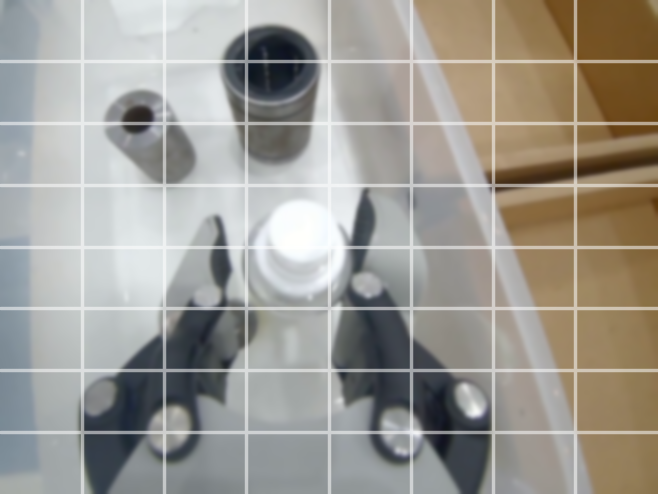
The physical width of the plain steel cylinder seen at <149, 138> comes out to 36 mm.
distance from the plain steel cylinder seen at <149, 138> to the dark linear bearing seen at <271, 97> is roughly 72 mm
